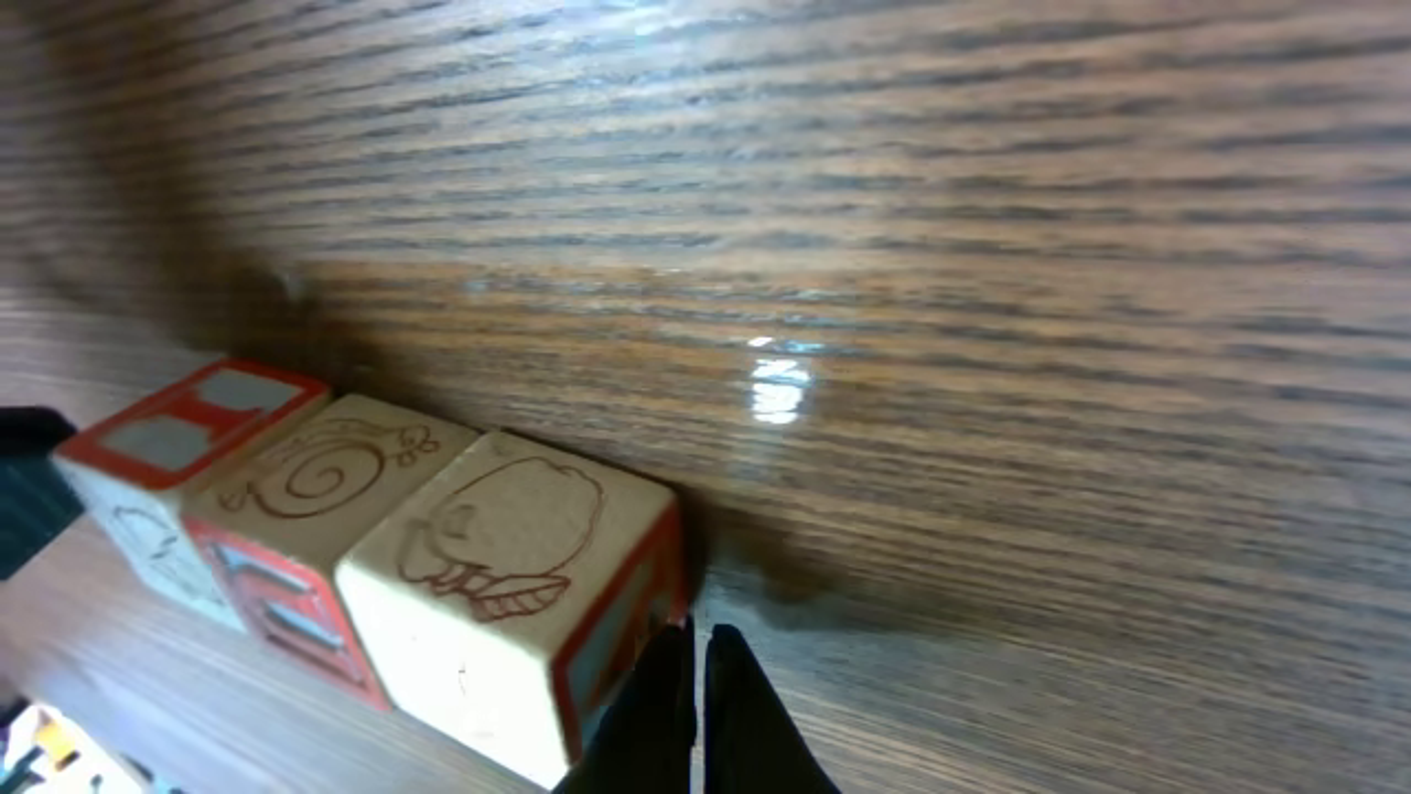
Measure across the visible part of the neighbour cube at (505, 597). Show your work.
Physical size ~ 4.0 cm
Edge pixels: (417, 715), (605, 467)
Apparent size = sqrt((605 - 417)**2 + (715 - 467)**2) = 311 px
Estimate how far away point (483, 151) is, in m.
0.078
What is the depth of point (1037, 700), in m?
0.085
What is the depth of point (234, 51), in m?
0.087
